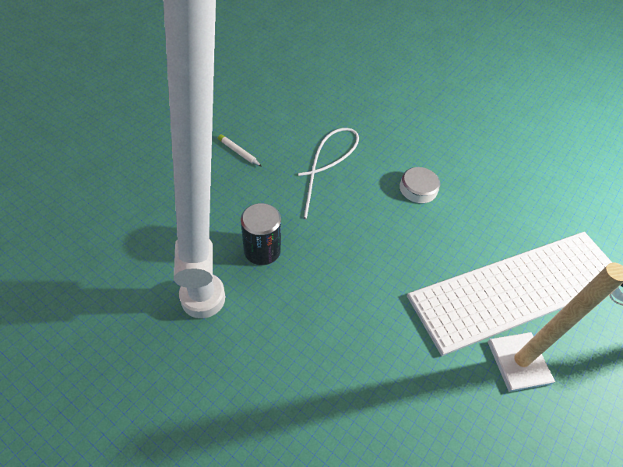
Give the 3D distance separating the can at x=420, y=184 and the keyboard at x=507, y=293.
29.1cm
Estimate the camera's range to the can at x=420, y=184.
105.1cm
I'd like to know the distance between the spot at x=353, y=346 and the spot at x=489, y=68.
96.8cm
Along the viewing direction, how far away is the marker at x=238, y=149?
111.3cm
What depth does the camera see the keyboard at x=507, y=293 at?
92.2cm
